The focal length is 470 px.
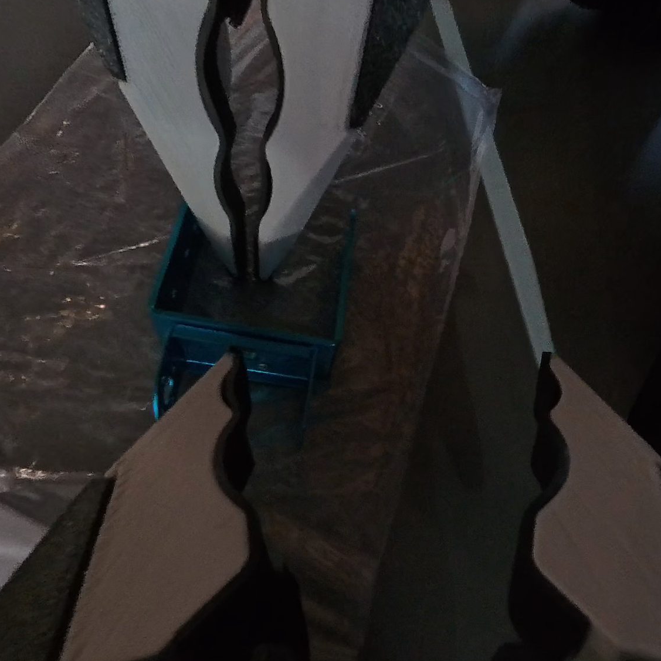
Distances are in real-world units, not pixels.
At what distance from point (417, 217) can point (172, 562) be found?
17.7cm

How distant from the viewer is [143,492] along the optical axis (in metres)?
0.086

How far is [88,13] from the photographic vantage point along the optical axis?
13.4 centimetres

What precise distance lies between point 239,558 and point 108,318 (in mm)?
122

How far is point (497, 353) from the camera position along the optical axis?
18.2 cm

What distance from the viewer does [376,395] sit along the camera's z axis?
0.547 ft

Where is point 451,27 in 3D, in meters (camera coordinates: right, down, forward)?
(0.073, -0.172, 0.294)

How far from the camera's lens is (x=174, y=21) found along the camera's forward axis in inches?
5.20

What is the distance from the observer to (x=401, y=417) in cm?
16.3

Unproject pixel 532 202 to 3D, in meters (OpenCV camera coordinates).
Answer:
(0.100, -0.061, 0.230)

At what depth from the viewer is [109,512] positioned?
8.2 centimetres

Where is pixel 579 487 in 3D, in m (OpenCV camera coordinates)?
(0.045, 0.028, 0.076)

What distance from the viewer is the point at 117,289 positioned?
178mm

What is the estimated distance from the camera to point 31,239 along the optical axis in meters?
0.184

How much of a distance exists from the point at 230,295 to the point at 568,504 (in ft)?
0.453
